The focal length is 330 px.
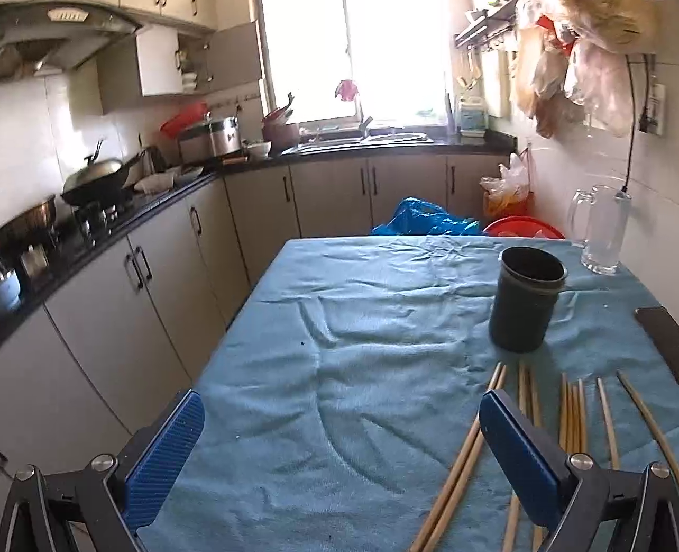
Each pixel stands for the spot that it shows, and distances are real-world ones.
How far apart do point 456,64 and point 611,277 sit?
165.3 centimetres

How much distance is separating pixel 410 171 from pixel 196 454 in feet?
4.666

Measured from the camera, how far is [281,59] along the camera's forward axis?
1769 millimetres

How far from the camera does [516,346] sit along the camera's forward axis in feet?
1.095

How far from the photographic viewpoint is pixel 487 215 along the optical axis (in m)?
1.250

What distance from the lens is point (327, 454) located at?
0.256 metres

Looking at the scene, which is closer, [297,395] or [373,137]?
[297,395]

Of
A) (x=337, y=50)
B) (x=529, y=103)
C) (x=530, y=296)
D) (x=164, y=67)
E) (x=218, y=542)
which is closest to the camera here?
(x=218, y=542)

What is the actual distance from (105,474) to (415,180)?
153.5 centimetres

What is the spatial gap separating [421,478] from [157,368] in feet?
3.595

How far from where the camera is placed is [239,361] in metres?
0.373

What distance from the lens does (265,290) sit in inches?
20.33

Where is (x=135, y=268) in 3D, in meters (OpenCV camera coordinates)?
(-0.682, -0.035, 0.934)

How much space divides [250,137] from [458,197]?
1.341 metres

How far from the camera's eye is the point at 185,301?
1.234m

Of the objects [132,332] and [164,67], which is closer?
[132,332]

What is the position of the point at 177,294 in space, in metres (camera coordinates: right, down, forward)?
(-0.644, 0.066, 1.184)

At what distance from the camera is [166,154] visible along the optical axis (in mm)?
1720

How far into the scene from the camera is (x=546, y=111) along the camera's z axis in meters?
0.846

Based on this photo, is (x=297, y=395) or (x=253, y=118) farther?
(x=253, y=118)

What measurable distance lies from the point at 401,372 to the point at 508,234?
32.45 inches

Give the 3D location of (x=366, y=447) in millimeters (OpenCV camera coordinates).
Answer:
(24, 152, 260)

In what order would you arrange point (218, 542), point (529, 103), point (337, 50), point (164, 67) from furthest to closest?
point (337, 50), point (164, 67), point (529, 103), point (218, 542)
